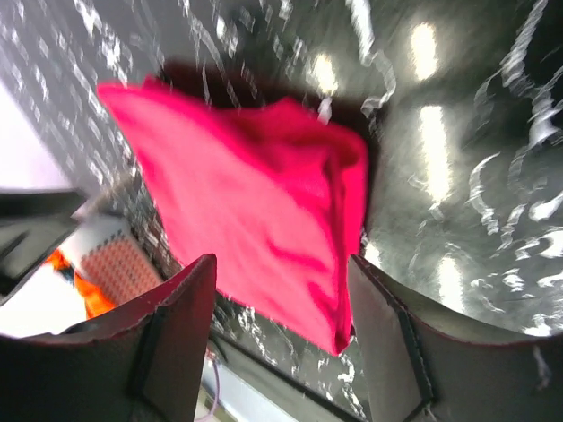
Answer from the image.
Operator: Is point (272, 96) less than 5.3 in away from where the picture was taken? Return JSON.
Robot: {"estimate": false}
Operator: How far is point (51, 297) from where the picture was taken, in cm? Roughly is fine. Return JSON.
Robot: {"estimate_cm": 80}
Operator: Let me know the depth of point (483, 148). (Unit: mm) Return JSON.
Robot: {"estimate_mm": 144}
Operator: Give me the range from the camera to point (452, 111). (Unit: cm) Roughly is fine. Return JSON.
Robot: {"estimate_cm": 14}
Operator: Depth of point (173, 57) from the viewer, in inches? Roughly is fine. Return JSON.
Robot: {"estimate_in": 10}
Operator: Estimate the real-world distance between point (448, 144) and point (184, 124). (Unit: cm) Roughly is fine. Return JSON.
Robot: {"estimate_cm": 16}
